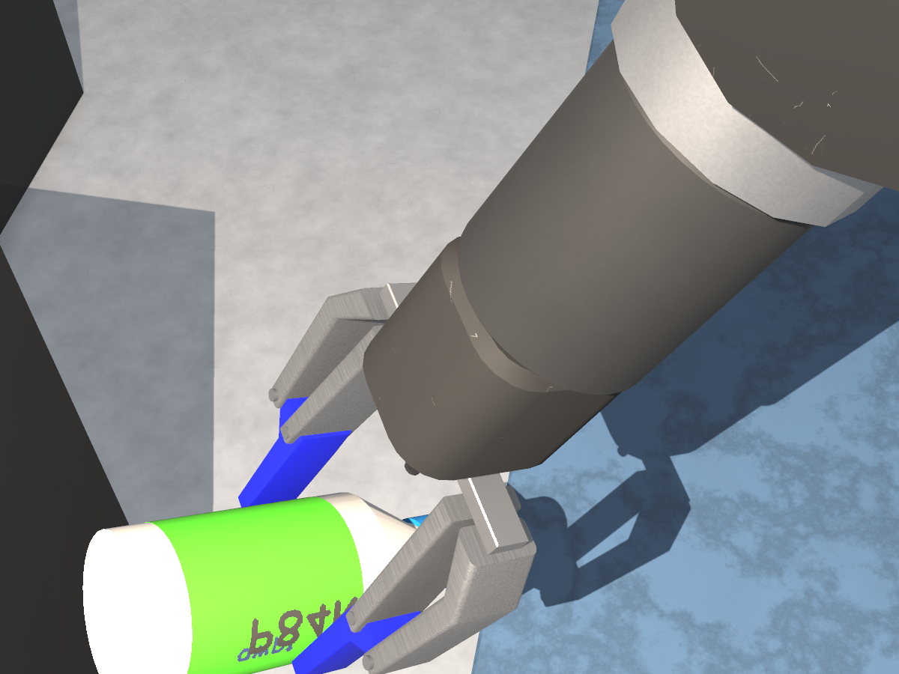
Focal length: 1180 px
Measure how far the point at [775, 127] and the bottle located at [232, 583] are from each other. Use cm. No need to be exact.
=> 25 cm
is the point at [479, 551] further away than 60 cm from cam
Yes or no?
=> no
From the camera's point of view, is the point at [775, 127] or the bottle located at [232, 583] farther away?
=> the bottle located at [232, 583]
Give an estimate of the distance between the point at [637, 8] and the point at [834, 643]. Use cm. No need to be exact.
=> 53 cm
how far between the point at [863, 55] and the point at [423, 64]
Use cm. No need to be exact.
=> 234 cm
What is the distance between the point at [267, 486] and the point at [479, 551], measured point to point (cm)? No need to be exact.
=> 12 cm
